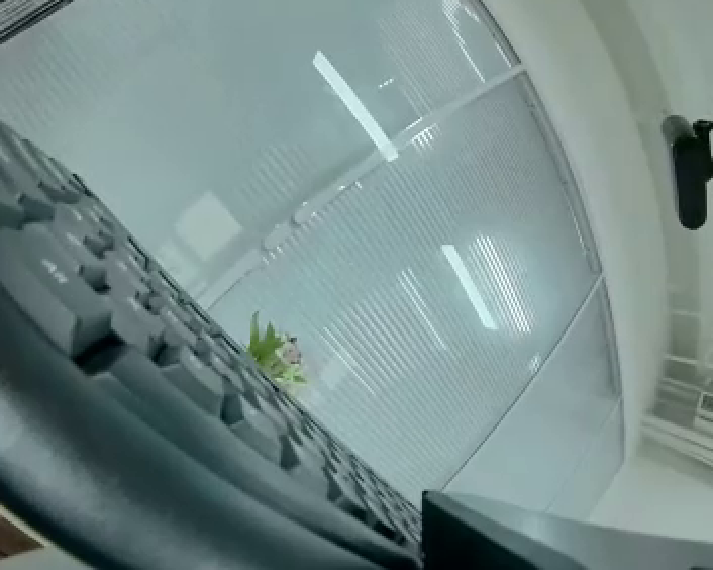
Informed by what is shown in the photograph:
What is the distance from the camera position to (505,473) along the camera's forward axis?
1138 mm

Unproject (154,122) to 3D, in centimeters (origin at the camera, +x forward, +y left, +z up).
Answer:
(58.6, 43.5, 37.8)

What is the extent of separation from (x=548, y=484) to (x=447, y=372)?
1.20 m

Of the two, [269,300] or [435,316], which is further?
[435,316]

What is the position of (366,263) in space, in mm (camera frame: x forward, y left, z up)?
(814, -27, 57)

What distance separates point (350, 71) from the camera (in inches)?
30.53

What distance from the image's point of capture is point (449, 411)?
96.3 centimetres

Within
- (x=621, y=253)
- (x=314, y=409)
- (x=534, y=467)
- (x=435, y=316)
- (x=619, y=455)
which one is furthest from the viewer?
(x=619, y=455)

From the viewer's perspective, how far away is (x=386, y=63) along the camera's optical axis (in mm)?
820

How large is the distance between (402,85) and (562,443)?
1792 mm

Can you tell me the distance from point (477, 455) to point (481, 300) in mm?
620

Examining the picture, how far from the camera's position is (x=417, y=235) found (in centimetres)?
87.8

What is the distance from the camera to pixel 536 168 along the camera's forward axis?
1.11m

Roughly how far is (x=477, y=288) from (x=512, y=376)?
16.34 inches

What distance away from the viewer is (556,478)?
136.9 cm

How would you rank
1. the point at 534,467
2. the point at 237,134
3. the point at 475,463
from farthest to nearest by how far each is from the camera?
the point at 534,467 → the point at 475,463 → the point at 237,134

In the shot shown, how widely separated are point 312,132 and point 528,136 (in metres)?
0.86

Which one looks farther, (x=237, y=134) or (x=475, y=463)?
(x=475, y=463)

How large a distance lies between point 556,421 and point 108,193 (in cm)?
191.2

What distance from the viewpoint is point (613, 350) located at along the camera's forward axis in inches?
59.39

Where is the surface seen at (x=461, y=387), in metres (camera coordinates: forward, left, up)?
(0.979, -0.364, -0.341)

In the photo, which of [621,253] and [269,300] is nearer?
[269,300]

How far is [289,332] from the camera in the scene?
73.1cm
